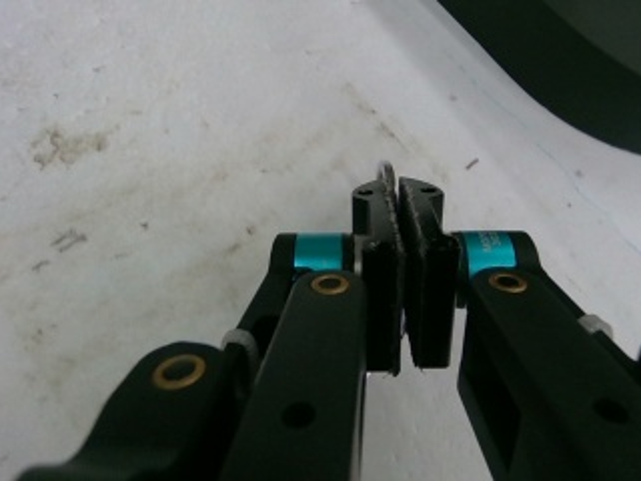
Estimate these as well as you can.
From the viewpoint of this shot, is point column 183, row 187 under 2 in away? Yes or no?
no
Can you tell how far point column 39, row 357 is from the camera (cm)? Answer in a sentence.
In camera coordinates, point column 39, row 357 has a depth of 11.9 cm.
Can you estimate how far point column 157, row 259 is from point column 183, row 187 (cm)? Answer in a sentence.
distance from point column 183, row 187 to point column 157, row 259 is roughly 2.3 cm
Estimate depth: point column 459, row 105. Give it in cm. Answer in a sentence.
Seen from the camera, point column 459, row 105 lies at a depth of 14.5 cm.
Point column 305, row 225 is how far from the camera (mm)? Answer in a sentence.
Relative to the camera, point column 305, row 225 sits at a depth of 131 mm.
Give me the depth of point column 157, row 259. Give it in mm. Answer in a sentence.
Point column 157, row 259 sits 128 mm from the camera.
